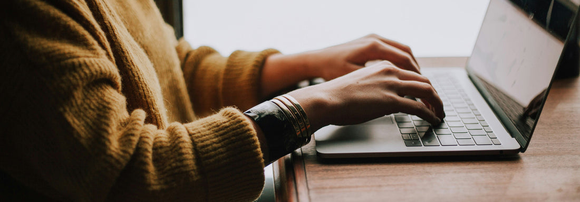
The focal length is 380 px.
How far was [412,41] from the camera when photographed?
127 centimetres

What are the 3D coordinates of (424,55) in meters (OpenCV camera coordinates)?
(0.45, -0.15, 1.26)

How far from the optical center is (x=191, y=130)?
49 centimetres

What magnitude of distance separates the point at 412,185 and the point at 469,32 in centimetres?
96

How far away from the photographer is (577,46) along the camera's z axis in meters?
0.83

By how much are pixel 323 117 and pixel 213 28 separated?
0.84m

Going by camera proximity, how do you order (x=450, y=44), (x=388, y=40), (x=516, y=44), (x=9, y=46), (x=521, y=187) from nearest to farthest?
(x=9, y=46) → (x=521, y=187) → (x=516, y=44) → (x=388, y=40) → (x=450, y=44)

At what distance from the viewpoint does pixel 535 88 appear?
558 mm

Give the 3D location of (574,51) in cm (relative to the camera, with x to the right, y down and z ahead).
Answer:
(64, -11, 84)

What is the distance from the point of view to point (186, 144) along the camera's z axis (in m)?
0.47

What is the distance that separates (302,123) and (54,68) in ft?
1.01

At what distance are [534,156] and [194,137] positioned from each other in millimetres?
483

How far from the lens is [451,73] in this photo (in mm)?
867

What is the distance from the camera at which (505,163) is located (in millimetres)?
522

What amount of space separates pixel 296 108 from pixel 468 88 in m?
0.44

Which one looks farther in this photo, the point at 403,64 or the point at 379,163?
the point at 403,64

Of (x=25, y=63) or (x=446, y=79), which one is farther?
(x=446, y=79)

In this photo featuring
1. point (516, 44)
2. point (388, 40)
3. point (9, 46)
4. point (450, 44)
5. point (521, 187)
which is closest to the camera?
point (9, 46)

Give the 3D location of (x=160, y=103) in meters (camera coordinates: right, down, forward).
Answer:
(-0.20, 0.00, 0.58)

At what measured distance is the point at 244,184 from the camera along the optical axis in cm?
49

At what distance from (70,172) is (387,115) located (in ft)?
1.53

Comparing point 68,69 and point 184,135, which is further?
point 184,135

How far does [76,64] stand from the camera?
414 millimetres
